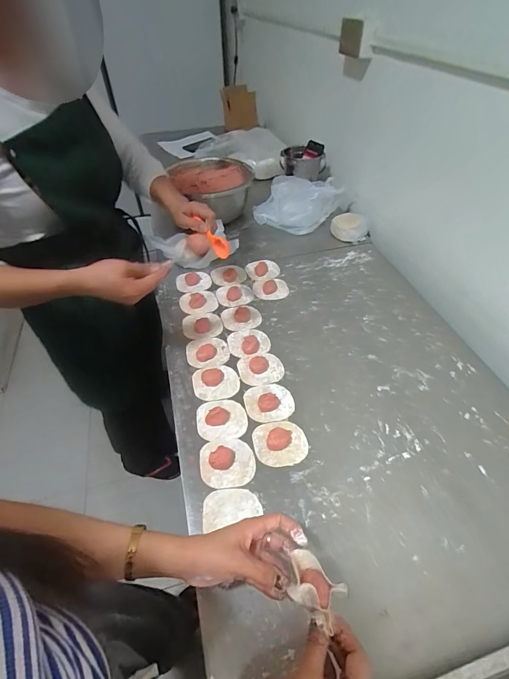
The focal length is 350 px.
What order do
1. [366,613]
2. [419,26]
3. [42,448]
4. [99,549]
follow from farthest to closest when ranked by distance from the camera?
[42,448] → [419,26] → [366,613] → [99,549]

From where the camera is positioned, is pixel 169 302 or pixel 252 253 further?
pixel 252 253

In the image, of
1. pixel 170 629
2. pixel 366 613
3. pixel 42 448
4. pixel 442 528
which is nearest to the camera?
pixel 366 613

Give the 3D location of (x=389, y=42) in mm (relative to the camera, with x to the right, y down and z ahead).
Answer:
(323, -708, 827)

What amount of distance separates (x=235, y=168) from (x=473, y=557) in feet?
3.65

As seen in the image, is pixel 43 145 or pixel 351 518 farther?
pixel 43 145

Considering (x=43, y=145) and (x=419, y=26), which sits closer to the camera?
(x=43, y=145)

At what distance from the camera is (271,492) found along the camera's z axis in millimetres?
522

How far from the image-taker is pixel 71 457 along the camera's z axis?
5.905 ft

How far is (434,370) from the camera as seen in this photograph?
0.67m

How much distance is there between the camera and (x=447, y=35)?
2.772 ft

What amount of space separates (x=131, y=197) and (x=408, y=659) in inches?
36.72

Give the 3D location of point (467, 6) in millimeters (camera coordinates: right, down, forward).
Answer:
(485, -759, 789)

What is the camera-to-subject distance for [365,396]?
64.0 centimetres

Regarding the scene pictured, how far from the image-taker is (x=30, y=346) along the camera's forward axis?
1.56m

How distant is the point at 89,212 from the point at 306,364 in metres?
0.52

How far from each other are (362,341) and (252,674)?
555mm

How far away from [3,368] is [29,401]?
0.26m

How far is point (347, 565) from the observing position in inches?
18.03

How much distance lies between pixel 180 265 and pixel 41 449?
1472mm

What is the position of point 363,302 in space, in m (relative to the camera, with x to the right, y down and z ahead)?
(0.255, -0.085, 0.807)

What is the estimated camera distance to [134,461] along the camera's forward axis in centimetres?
125.1

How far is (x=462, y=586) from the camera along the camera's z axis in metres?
0.44
